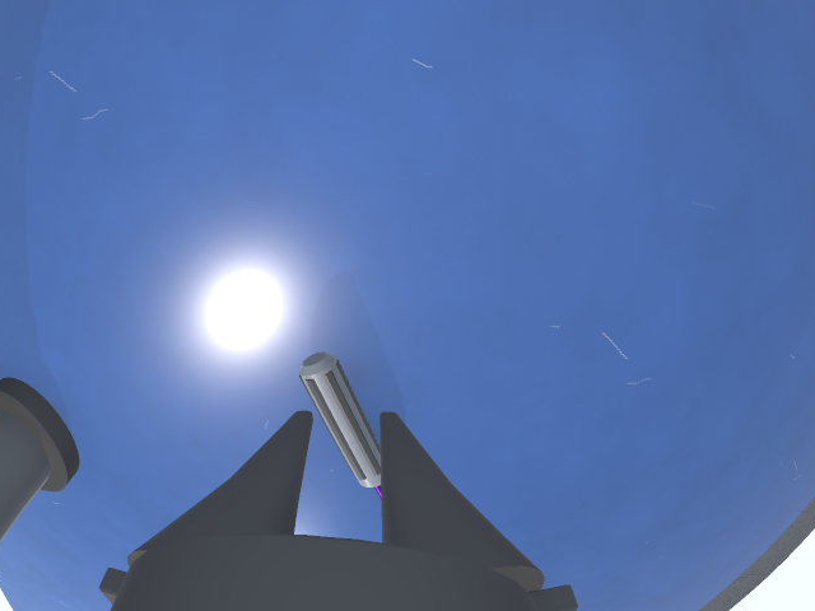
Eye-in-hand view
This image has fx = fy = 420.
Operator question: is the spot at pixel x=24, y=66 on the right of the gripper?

no

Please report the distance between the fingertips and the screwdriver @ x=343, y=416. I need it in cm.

6.7 centimeters

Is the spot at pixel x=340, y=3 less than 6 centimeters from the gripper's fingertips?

no

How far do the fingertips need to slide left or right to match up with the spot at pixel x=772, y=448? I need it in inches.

right 13.3 inches

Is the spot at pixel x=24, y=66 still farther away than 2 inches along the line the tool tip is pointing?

yes

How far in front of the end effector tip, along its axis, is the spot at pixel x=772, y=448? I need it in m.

0.059 meters

